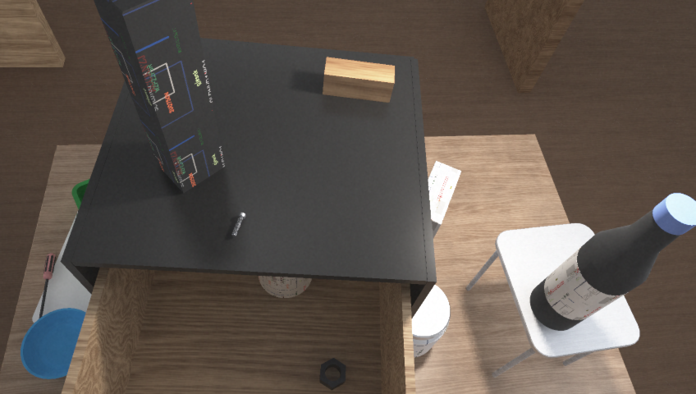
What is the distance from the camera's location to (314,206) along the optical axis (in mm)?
430

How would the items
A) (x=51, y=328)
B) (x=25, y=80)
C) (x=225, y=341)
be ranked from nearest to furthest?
(x=225, y=341) < (x=51, y=328) < (x=25, y=80)

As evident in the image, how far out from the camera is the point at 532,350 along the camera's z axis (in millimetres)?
586

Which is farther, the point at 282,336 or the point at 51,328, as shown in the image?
the point at 51,328

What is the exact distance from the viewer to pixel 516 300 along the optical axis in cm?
59.2

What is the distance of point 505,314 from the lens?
0.75 m

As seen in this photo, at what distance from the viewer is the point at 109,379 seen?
439mm

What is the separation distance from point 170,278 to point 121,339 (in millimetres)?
97

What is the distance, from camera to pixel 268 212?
42.3 centimetres

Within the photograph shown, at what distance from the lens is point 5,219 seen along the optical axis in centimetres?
149.2

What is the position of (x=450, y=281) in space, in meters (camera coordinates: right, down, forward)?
(0.161, 0.133, 0.772)

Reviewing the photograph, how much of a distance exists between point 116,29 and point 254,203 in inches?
7.05

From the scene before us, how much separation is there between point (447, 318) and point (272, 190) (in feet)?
1.08

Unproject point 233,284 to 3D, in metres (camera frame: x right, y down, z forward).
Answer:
(-0.129, 0.098, 0.553)

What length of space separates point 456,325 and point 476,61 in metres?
1.59

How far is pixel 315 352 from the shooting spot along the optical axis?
1.713 feet
